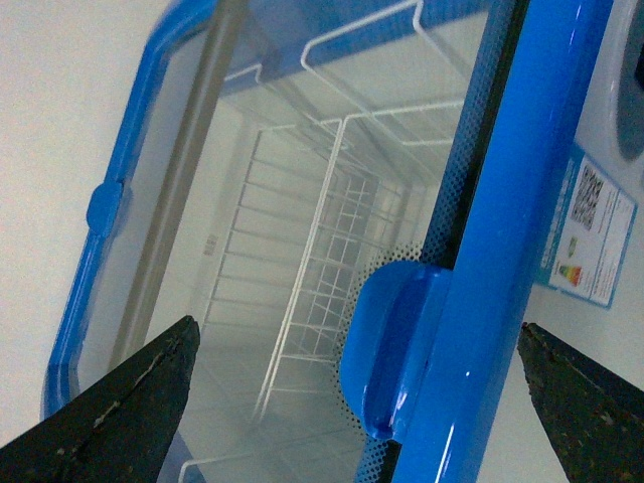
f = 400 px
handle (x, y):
(397, 352)
